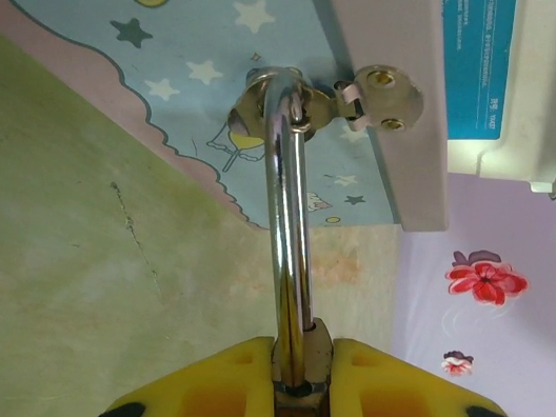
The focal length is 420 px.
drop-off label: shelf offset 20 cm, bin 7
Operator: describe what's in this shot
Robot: A gripper is at the body of a long-shackled metal padlock that hooks up to a metal clasp on a pastel patterned panel, with a flowered lilac surface off to the right.
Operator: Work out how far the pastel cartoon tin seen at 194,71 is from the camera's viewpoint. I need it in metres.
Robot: About 0.08 metres
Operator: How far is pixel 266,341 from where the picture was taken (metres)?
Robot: About 0.09 metres
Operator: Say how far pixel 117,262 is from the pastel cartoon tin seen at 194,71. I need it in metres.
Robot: About 0.06 metres
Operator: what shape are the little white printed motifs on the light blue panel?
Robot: They are mostly five-pointed stars.
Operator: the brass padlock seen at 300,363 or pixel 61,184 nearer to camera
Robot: The brass padlock seen at 300,363
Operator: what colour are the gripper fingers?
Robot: The gripper fingers are yellow.
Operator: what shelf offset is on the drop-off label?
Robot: The shelf offset is 20 cm.
